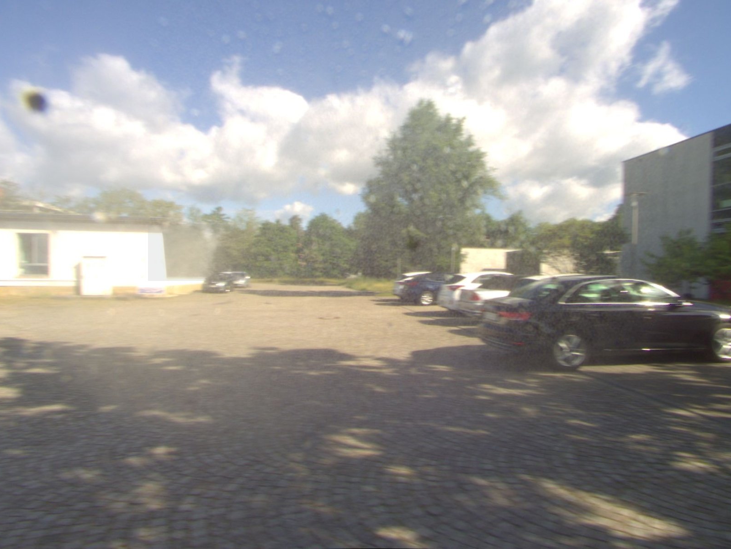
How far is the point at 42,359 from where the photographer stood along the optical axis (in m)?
8.54

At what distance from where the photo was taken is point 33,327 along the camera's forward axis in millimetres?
12493

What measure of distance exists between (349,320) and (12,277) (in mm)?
20884

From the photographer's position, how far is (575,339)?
269 inches

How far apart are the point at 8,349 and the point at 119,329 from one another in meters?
3.26

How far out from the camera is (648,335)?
7.01 metres

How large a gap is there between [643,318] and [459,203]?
2018cm

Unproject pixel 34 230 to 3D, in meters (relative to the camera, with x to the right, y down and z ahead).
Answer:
(-17.70, -2.25, 24.47)

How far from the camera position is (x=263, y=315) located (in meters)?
16.2

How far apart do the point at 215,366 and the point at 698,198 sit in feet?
79.1

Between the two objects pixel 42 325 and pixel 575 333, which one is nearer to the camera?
pixel 575 333

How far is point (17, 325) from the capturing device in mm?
12826

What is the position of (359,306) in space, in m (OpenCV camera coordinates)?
(-0.26, 1.38, 20.20)

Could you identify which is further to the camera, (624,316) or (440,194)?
(440,194)

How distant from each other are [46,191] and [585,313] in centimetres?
8471

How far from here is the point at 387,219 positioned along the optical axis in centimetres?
2680

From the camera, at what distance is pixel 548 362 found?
770 centimetres

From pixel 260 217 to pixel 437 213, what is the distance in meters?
52.5

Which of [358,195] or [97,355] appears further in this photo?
[358,195]

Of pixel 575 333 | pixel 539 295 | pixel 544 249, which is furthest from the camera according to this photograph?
pixel 544 249

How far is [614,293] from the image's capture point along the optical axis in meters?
7.20

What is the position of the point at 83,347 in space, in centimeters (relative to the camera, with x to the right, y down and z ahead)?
(-608, 152, 981)

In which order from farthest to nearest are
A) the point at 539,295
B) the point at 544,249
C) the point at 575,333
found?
the point at 544,249 > the point at 539,295 > the point at 575,333
